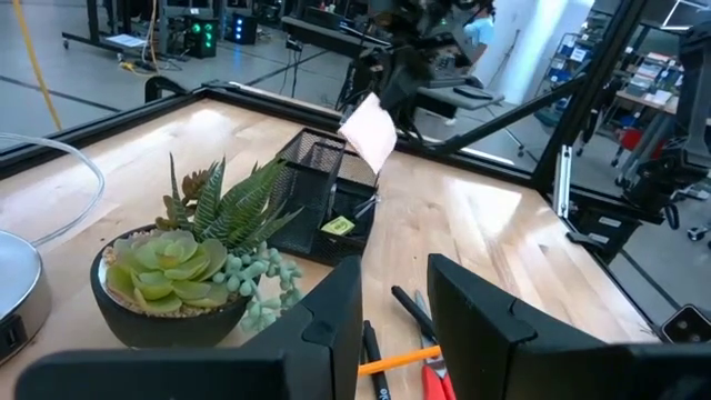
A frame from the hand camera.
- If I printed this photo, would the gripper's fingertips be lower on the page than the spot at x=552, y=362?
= no
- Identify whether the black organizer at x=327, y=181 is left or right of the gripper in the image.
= left
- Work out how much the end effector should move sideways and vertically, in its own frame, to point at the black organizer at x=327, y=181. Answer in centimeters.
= left: 4.1 and down: 4.4
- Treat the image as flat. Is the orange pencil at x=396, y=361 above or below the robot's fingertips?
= below
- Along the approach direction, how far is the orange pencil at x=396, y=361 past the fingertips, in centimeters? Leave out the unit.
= 12.0
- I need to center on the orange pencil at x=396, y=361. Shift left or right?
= right
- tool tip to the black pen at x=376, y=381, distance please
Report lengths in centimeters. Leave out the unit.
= 18.6
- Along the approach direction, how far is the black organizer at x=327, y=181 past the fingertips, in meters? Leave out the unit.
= 0.237
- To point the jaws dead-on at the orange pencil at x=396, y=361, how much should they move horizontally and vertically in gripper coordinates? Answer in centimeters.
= right: 1.8 and down: 15.1
